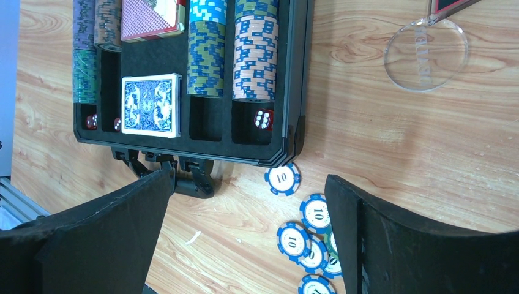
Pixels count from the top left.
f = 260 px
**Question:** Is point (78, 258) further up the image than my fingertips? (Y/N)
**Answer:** N.

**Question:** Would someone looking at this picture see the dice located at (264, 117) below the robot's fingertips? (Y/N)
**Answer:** N.

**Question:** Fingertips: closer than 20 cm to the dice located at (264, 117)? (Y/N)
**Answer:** Y.

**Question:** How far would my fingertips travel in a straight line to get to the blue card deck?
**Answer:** Roughly 19.0 cm.

